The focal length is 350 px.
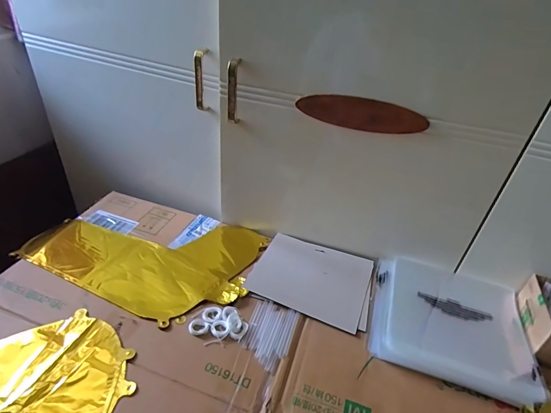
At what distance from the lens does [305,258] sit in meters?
0.666

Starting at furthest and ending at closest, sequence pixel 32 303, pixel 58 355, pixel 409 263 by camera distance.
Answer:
pixel 409 263
pixel 32 303
pixel 58 355

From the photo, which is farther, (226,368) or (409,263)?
(409,263)

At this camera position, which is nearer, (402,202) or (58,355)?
(58,355)

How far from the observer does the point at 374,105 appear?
523mm

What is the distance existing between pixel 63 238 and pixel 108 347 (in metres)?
0.288

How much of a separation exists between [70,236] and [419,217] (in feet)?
2.191

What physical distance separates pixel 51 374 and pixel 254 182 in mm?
442

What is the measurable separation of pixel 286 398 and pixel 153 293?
26.1 centimetres

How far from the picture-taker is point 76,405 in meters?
0.414

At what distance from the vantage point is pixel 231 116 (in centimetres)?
57.8

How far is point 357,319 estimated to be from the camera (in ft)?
1.837

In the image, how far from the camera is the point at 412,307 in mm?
577

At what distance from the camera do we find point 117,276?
0.588 metres

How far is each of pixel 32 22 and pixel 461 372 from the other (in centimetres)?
119.8

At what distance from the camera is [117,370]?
45.3 cm

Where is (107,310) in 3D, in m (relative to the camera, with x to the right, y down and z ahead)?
(-0.256, 0.159, 0.532)

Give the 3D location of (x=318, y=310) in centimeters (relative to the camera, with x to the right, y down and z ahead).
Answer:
(6.9, 16.8, 56.8)

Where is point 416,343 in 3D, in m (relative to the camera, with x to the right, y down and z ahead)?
(0.209, 0.204, 0.523)

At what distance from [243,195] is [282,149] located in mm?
125

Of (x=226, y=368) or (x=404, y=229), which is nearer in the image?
(x=226, y=368)

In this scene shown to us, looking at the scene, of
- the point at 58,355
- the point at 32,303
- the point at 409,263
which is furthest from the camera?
the point at 409,263

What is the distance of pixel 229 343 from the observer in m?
0.506
